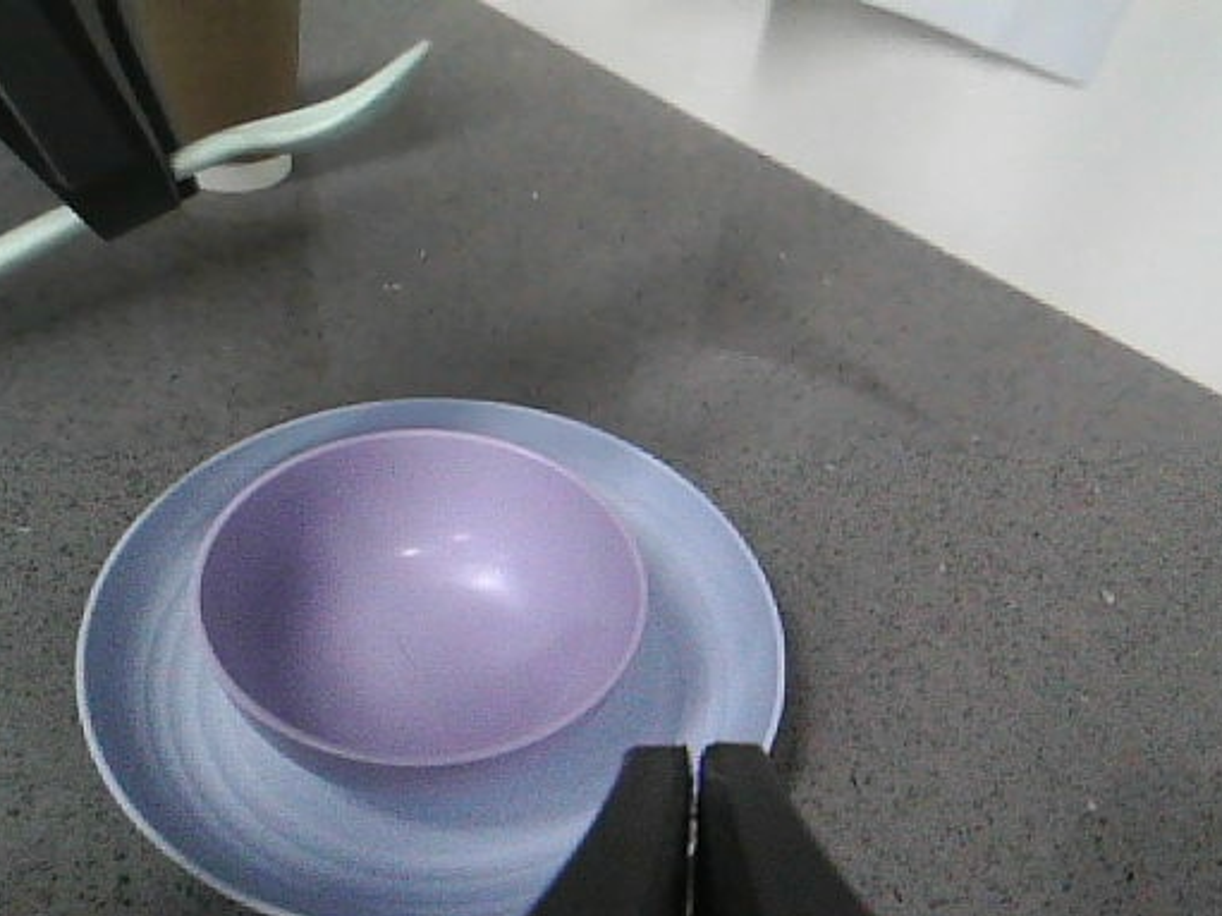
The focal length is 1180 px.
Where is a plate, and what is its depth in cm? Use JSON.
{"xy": [395, 855], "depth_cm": 34.4}
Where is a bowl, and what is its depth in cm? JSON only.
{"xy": [422, 596], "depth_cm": 41.8}
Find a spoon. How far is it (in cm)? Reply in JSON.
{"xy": [304, 130], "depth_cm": 36.3}
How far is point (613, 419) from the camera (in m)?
0.510
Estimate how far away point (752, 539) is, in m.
0.472
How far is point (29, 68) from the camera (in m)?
0.258
